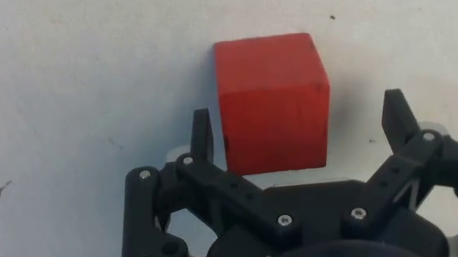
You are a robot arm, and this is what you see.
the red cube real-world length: 67 millimeters.
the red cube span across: 47 millimeters.
